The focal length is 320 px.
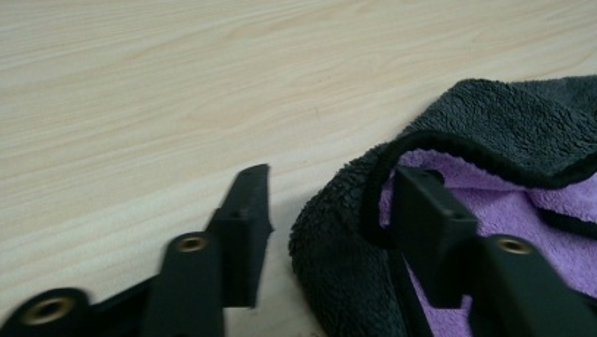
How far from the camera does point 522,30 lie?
281 mm

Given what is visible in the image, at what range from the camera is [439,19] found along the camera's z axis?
0.912 ft

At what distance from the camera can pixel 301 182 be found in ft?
0.559

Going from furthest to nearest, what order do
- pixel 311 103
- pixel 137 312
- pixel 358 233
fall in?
1. pixel 311 103
2. pixel 358 233
3. pixel 137 312

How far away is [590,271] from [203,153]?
0.670ft

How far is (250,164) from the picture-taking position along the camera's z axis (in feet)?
0.570

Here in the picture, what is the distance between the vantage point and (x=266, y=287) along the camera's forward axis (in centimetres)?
13.9

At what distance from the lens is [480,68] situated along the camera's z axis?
24.3cm

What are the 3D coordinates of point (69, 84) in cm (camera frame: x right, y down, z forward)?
(-14.2, -5.2, 19.8)

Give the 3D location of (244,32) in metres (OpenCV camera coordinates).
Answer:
(-0.041, -0.103, 0.241)

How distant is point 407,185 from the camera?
0.089 metres

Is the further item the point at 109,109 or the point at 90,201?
the point at 109,109

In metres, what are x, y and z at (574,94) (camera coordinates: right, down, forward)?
(0.172, -0.046, 0.194)

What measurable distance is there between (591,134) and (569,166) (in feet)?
0.068

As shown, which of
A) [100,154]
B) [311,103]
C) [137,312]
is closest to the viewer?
[137,312]

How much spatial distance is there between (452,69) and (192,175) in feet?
0.664

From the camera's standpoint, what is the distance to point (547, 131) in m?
0.162

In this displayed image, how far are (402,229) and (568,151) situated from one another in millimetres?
128

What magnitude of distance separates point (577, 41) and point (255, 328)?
13.87 inches

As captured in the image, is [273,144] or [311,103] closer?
[273,144]

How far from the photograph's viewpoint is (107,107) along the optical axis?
0.190 m

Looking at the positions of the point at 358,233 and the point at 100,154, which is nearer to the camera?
the point at 358,233

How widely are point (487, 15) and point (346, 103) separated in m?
0.193
